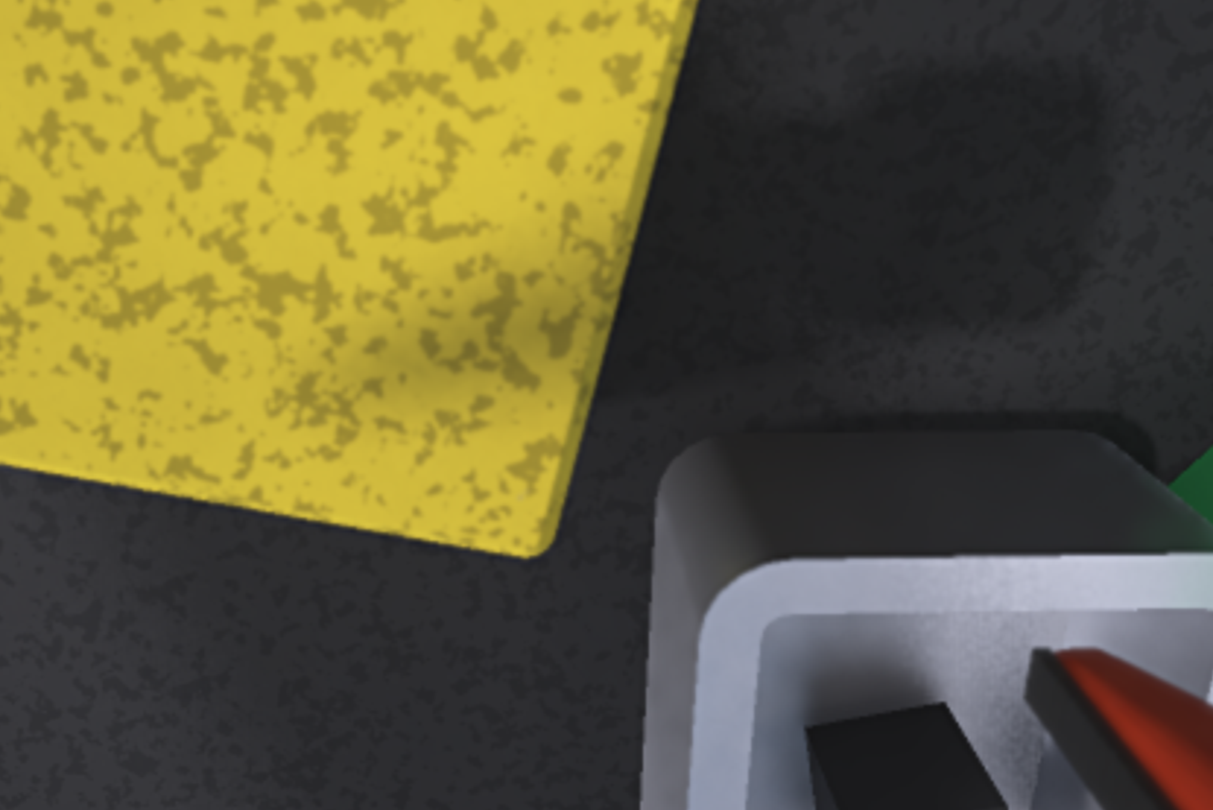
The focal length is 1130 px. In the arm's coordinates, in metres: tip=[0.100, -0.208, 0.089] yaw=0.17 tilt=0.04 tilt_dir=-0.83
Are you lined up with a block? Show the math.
Block: at (904, 790)
Where the gripper would land: (402, 479)
Error right in the image ≈ 0.070 m
Error up in the image ≈ -0.061 m
Image right, in the arm's axes = (cos(yaw), sin(yaw)) = (cos(0.17), sin(0.17)) = (0.986, 0.169)
Image up, in the arm's axes = (-sin(yaw), cos(yaw)) = (-0.169, 0.986)
Move = error right × image right + error up × image up = 0.070 × (0.986, 0.169) + (-0.061) × (-0.169, 0.986) = (0.079, -0.048) m
Goal = tip + move = (0.100, -0.208) + (0.079, -0.048) = (0.179, -0.256) m
Distance to move = √(0.079² + (-0.048)²) = 0.092 m
Lined up (within 0.02 m)? 0.092 ≥ 0.02, so no
